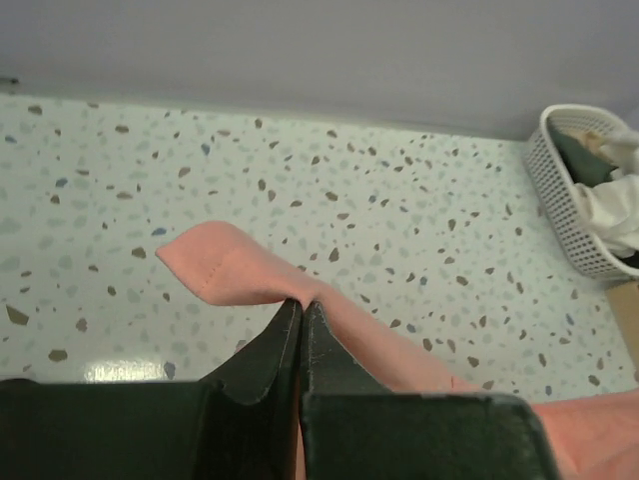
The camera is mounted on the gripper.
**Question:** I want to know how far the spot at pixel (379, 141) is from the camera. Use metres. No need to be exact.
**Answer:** About 0.71 metres.

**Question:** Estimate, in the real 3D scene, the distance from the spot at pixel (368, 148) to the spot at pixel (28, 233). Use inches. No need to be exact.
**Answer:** About 21 inches.

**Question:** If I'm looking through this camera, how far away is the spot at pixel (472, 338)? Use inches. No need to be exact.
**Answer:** About 23 inches.

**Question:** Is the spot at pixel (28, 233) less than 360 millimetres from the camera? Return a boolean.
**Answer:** False

